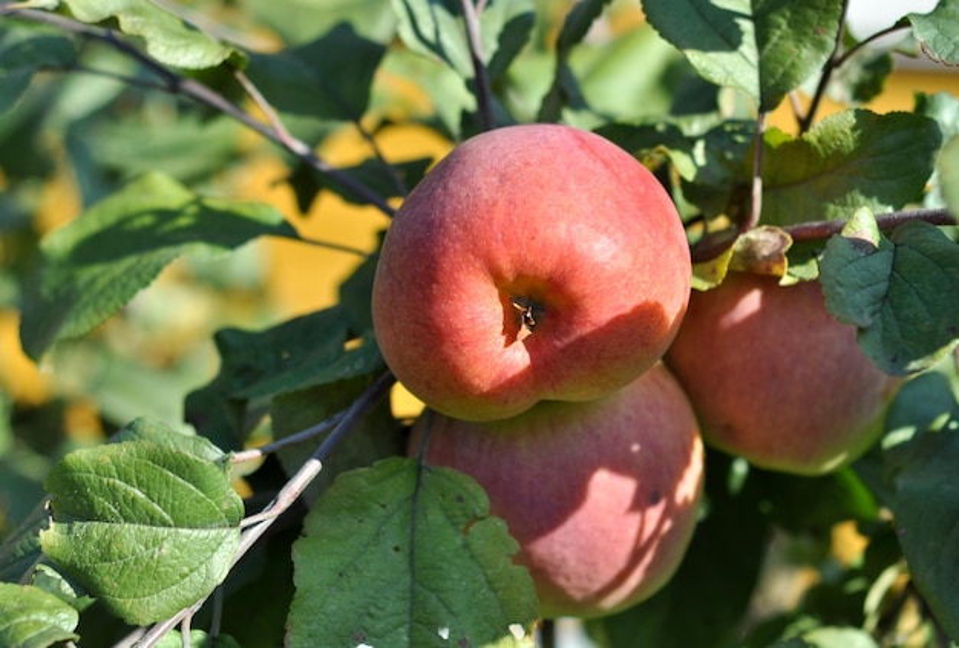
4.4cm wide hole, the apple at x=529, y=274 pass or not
No
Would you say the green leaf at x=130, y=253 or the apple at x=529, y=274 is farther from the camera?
The green leaf
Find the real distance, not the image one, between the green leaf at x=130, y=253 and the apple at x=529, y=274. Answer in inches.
6.2in
